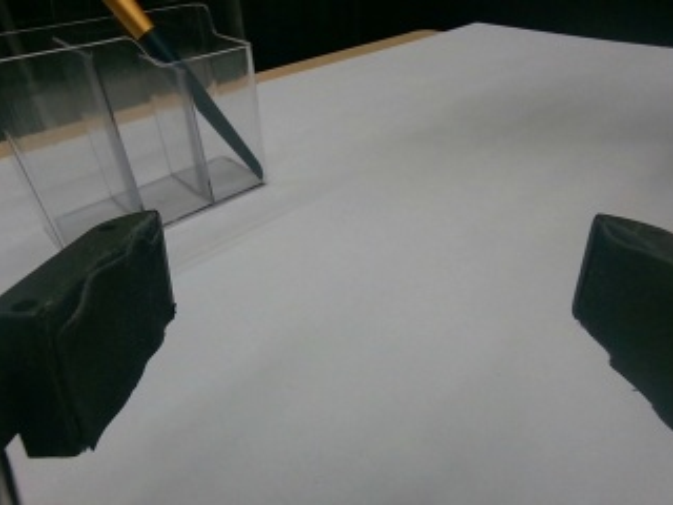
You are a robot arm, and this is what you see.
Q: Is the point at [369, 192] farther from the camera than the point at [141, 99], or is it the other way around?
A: The point at [369, 192]
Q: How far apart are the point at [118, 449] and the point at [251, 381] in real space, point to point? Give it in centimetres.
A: About 4.9 cm
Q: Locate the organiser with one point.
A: [120, 127]
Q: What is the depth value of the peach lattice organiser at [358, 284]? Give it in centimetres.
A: I can't find the peach lattice organiser in this picture.
